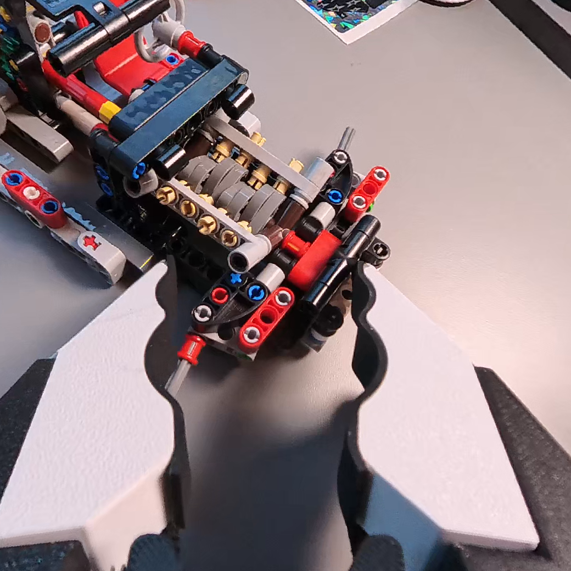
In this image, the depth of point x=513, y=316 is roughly 7in.
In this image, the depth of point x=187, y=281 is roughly 6in.
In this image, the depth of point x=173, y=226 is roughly 6in.
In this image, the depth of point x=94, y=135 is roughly 5in.
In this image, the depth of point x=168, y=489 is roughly 3in.
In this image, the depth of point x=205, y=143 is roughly 6in.
